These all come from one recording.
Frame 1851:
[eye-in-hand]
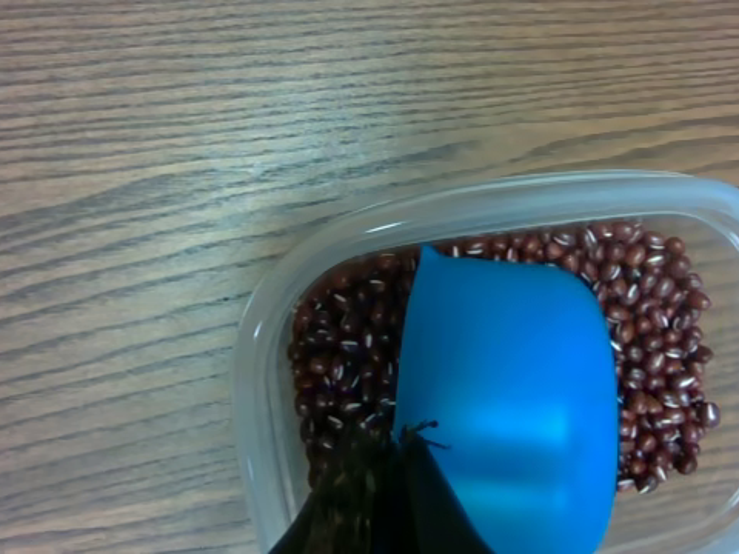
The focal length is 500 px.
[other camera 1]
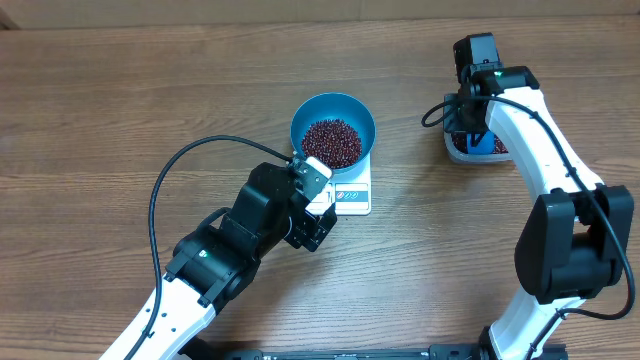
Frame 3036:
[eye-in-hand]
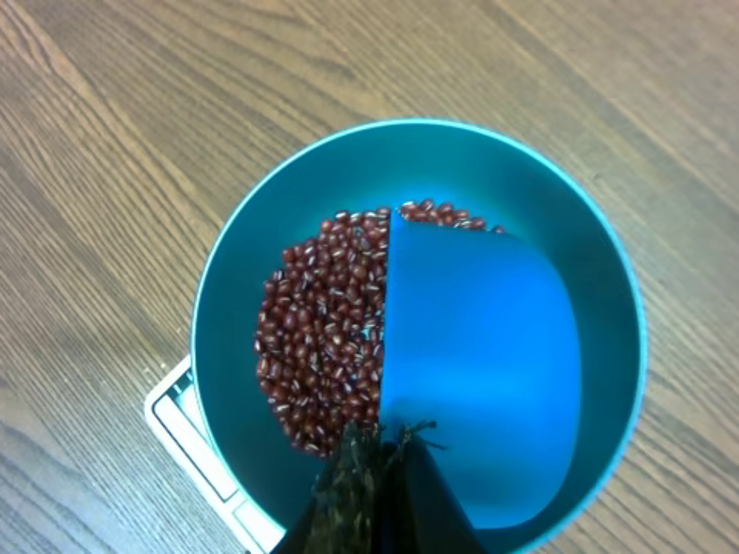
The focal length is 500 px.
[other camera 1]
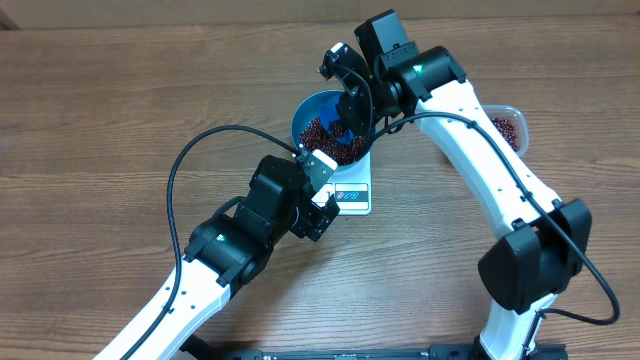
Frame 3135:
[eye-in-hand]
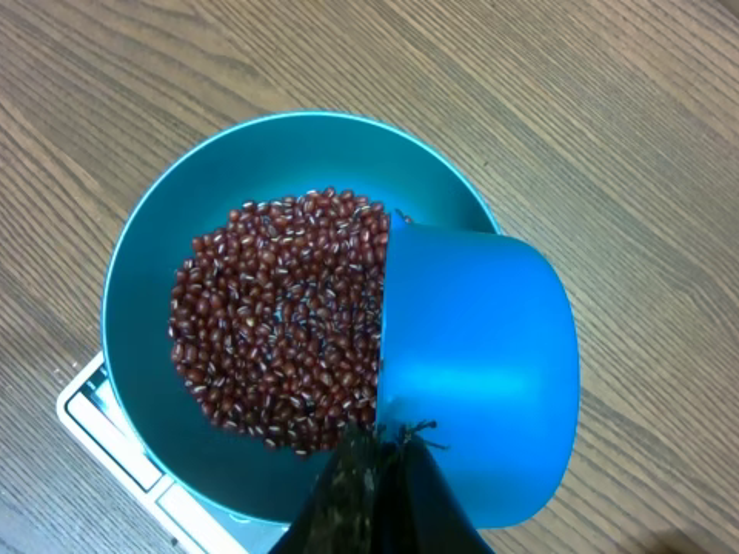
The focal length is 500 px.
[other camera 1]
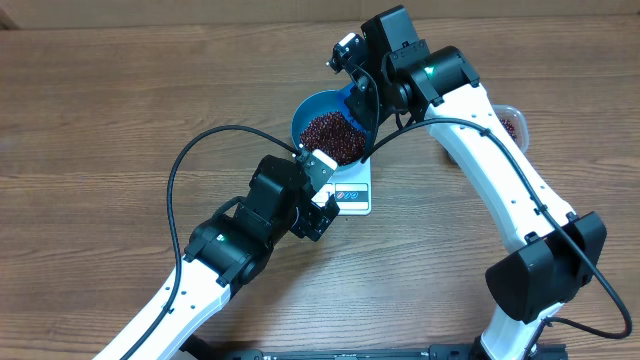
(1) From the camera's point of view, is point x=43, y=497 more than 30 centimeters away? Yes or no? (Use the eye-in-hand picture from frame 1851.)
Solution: No.
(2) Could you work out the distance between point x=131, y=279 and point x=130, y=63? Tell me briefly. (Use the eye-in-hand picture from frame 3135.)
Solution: I get 17.6 centimeters.
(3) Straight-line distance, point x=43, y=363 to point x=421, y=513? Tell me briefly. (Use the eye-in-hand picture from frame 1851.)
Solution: It's about 17.2 centimeters.
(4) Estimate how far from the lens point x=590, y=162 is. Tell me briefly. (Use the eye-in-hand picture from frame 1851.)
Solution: 19.9 centimeters or so.
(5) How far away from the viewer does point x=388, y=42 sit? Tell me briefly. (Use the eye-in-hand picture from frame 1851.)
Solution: 18.7 centimeters from the camera.
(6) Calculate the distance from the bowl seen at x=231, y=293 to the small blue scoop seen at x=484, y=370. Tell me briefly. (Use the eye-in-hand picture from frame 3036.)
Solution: It's about 13.1 centimeters.
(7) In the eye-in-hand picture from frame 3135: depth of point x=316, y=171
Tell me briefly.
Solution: Depth: 25.0 centimeters.
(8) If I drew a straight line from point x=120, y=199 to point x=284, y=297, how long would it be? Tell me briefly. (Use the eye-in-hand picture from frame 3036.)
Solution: They're about 15.2 centimeters apart.
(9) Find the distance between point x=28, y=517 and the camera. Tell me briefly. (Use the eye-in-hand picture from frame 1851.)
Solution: Roughly 18.7 centimeters from the viewpoint.
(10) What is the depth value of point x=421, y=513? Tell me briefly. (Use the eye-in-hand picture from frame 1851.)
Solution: Its depth is about 6.2 centimeters.
